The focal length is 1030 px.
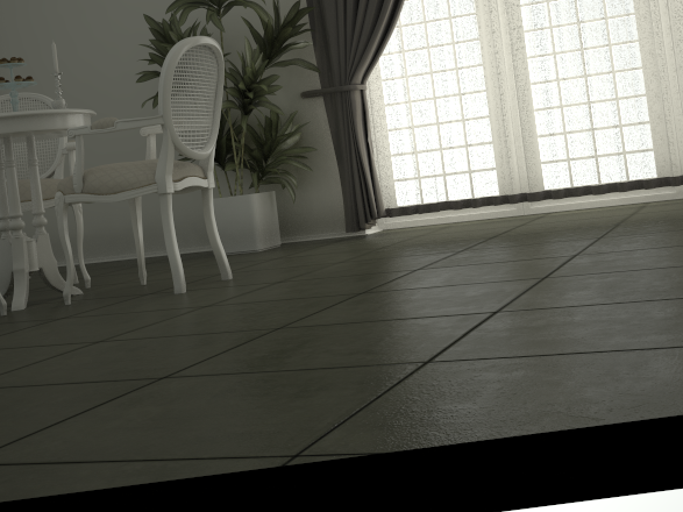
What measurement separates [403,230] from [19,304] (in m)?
2.71

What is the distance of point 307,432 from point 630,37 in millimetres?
4728

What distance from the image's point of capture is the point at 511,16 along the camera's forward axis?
6.06 meters

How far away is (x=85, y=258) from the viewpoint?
753cm

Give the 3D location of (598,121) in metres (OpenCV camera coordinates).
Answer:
(1.52, -0.79, 5.97)

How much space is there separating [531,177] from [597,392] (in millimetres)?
4571

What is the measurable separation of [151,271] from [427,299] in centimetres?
303

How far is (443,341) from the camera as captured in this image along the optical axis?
7.62 ft

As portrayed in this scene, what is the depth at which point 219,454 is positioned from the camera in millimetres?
1613

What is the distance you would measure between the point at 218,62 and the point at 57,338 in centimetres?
166

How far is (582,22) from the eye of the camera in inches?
232

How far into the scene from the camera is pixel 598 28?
5.93 meters

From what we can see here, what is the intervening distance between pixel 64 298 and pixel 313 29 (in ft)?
9.06

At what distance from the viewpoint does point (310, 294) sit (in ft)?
11.8

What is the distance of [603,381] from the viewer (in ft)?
5.68

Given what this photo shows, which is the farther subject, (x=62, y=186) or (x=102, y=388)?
(x=62, y=186)

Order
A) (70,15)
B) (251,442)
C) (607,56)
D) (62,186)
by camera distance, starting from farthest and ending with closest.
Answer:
(70,15) → (607,56) → (62,186) → (251,442)

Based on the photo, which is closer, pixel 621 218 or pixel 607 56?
pixel 621 218

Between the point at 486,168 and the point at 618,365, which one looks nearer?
the point at 618,365

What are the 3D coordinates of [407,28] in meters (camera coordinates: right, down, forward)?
(0.42, -1.43, 6.37)

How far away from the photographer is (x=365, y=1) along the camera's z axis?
619 cm

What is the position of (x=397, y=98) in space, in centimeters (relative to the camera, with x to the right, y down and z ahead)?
(35, -99, 642)

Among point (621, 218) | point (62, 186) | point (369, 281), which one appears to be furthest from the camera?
point (621, 218)
